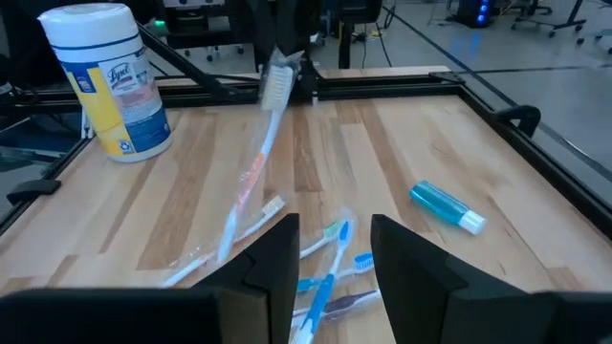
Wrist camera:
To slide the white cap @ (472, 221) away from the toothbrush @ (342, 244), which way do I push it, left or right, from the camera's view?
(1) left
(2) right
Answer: 2
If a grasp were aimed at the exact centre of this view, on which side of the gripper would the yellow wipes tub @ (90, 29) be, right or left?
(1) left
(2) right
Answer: 1
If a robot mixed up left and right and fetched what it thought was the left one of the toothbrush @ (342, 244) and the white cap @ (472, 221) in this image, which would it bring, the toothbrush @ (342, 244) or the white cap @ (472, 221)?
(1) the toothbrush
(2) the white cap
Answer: 2
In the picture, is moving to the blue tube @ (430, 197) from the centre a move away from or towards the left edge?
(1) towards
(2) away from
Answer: 2
